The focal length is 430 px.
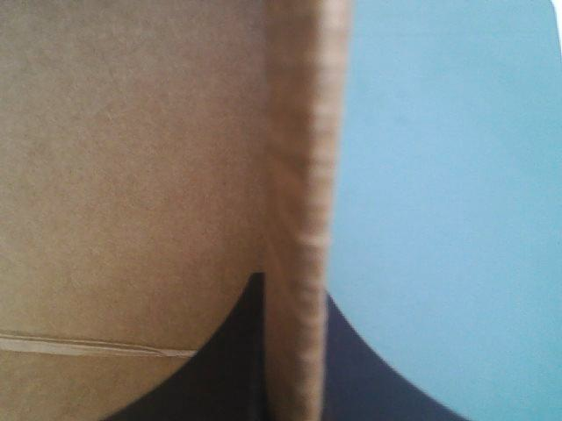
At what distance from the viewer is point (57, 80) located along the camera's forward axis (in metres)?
0.162

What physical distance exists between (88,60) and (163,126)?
0.036 m

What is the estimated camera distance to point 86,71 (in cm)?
16.2

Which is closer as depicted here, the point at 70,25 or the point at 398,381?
the point at 398,381

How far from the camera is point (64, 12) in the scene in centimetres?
15.9

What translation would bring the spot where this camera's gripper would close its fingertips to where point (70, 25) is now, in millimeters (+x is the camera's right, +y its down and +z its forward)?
(-77, -92, 37)

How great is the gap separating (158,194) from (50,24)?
72 mm

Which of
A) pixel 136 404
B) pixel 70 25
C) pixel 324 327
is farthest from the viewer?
pixel 70 25

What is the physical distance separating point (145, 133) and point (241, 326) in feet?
0.339

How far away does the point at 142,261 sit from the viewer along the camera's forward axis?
0.175 meters

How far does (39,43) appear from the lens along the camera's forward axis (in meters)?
0.159

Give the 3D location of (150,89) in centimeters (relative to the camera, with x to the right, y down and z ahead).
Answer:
(-4.9, -3.8, 16.5)

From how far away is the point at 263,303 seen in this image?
0.327 feet

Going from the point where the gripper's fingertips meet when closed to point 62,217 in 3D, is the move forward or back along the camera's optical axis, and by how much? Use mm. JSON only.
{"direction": "forward", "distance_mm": 49}

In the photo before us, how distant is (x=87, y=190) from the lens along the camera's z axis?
6.70 inches

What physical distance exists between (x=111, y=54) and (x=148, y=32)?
1.6 centimetres

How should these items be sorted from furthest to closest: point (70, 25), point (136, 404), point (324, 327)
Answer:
point (70, 25)
point (324, 327)
point (136, 404)

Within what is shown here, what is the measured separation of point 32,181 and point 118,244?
4.0 centimetres

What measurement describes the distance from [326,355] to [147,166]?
11.6 cm

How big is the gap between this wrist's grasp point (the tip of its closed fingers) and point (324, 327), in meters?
0.034

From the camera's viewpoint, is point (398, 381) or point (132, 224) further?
point (132, 224)

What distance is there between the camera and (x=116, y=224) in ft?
0.567

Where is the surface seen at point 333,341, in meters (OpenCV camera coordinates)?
(0.010, 0.029, 0.084)

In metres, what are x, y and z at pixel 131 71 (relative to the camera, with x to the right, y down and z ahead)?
(-0.056, -0.045, 0.164)

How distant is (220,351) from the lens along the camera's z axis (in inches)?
3.13

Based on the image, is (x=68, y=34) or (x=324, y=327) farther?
(x=68, y=34)
